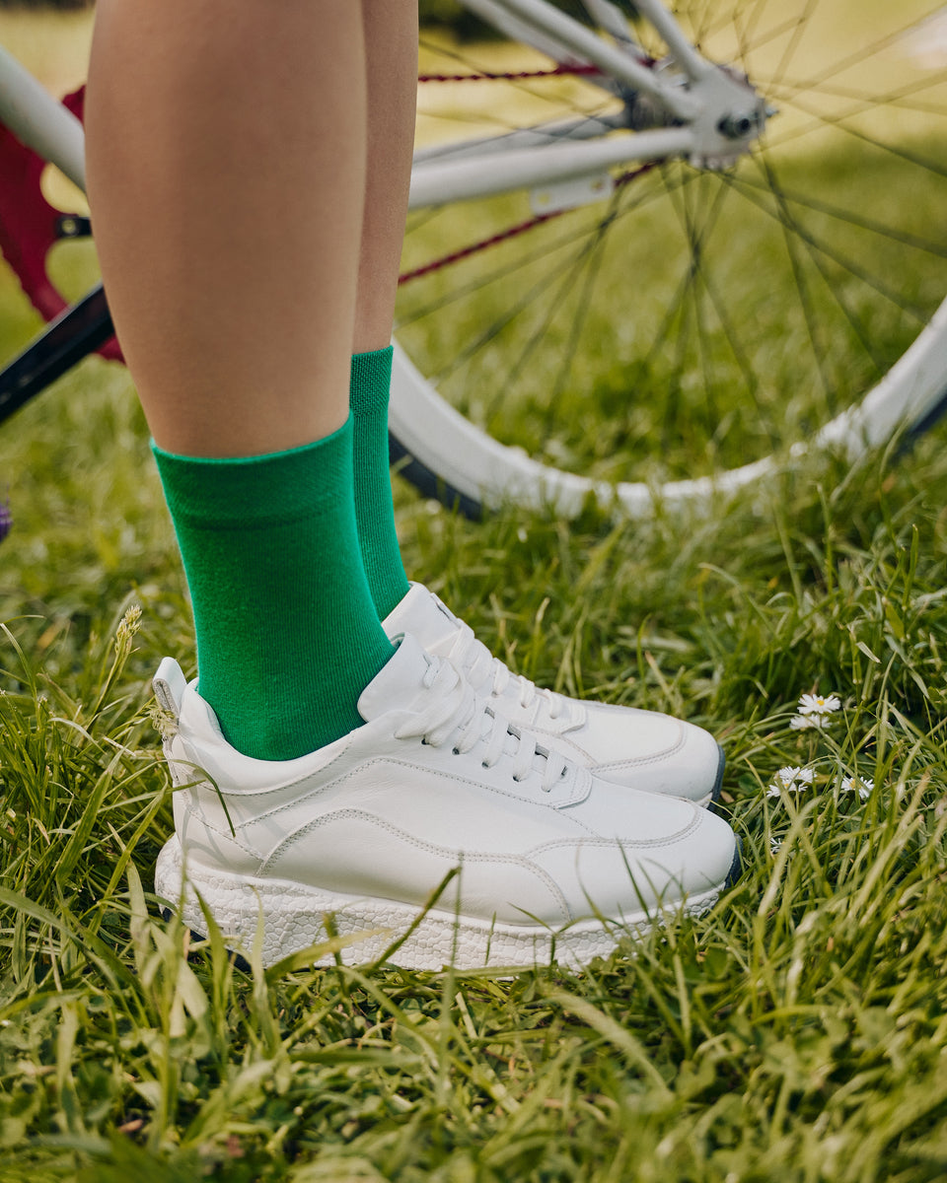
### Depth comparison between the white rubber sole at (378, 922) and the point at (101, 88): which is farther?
Farther: the white rubber sole at (378, 922)

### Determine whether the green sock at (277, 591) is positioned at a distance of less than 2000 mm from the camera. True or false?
True

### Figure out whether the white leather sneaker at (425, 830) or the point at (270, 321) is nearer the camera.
That's the point at (270, 321).

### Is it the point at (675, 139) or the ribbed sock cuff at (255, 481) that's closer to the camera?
That would be the ribbed sock cuff at (255, 481).

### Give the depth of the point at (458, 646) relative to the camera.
It's about 772 mm away.

